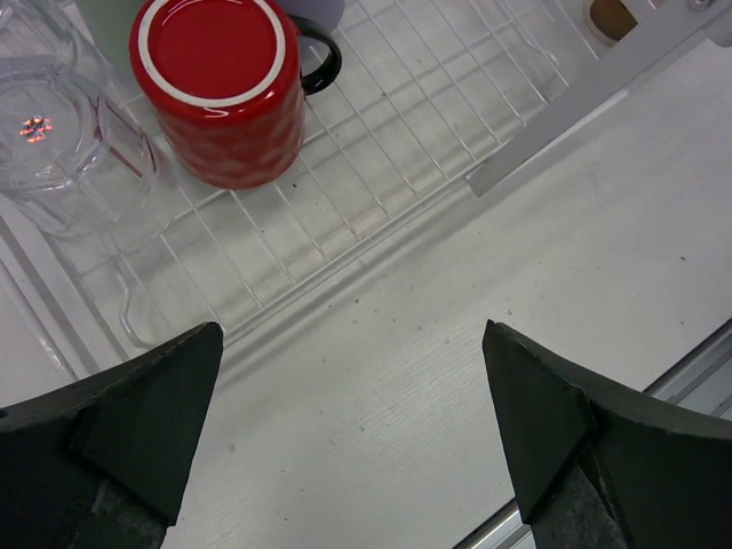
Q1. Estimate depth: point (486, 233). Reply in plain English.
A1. By my estimate, point (486, 233) is 36.7 cm from the camera.

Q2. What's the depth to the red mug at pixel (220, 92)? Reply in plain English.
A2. The range from the camera to the red mug at pixel (220, 92) is 21.3 cm.

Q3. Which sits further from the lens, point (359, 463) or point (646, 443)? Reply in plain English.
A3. Of point (646, 443) and point (359, 463), the more distant from the viewpoint is point (359, 463).

